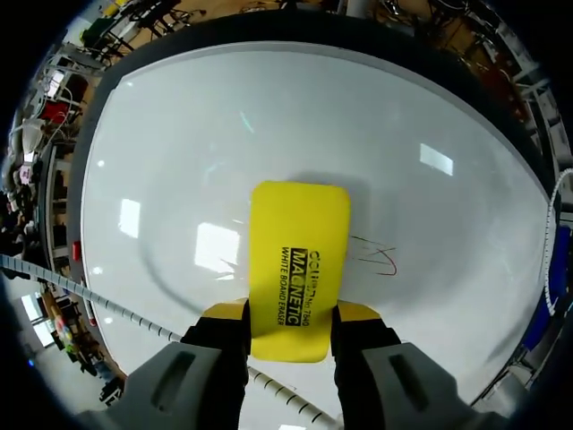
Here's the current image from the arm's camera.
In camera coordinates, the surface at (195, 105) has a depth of 0.124 meters.
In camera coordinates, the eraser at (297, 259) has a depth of 0.085 meters.
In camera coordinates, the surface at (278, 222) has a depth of 0.085 meters.
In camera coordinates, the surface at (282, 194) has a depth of 0.086 meters.
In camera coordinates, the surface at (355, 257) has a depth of 0.115 meters.
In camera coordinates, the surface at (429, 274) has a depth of 0.109 meters.
